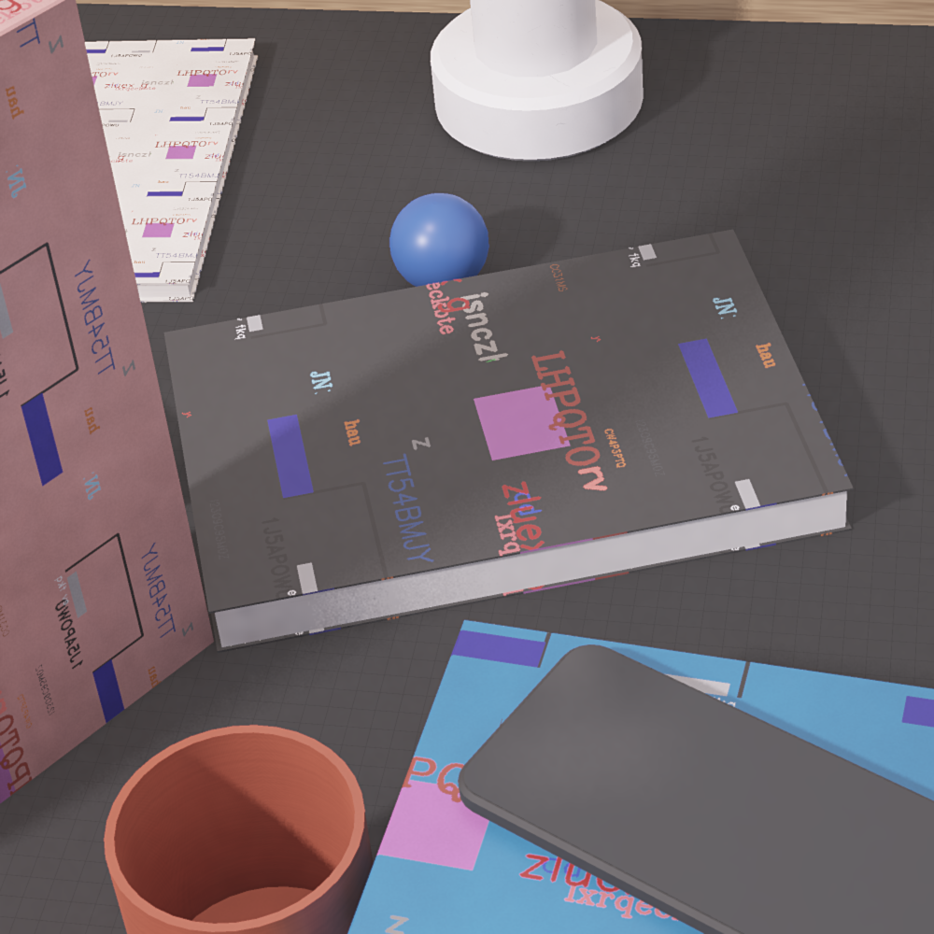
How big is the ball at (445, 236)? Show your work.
True size ~ 4.2 cm
Opposite edges: (390, 246), (486, 229)
Apparent size = sqrt((486 - 390)**2 + (246 - 229)**2) = 97 px
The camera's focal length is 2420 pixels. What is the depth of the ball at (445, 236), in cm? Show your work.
Distance = focal length * true size / apparent size = 2420 * 4.2 / 97 = 104.8 cm
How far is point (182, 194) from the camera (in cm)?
110.4
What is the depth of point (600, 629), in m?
0.899
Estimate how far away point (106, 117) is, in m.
1.155
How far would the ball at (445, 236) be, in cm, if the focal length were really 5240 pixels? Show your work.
Distance = focal length * true size / apparent size = 5240 * 4.2 / 97 = 226.9 cm
